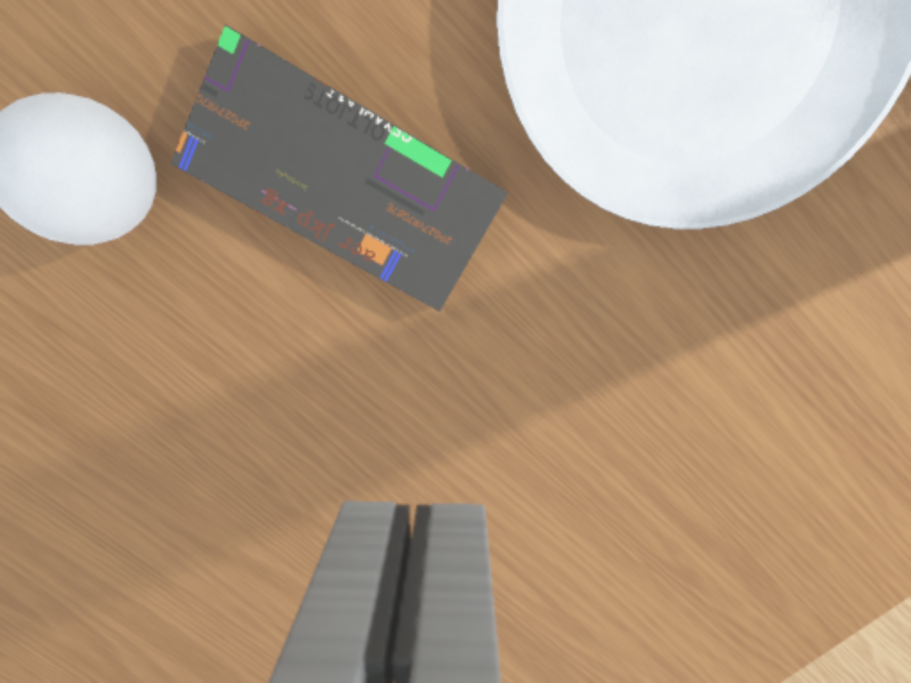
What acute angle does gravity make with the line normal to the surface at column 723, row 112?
0°

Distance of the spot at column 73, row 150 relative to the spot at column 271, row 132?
0.081m

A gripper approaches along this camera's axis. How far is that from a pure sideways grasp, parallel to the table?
72°

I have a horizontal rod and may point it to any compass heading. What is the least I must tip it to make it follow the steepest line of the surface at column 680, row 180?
23°

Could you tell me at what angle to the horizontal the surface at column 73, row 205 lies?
37°

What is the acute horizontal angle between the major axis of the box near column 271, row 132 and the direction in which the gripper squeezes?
29°

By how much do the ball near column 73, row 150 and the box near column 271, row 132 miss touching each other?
0.007m

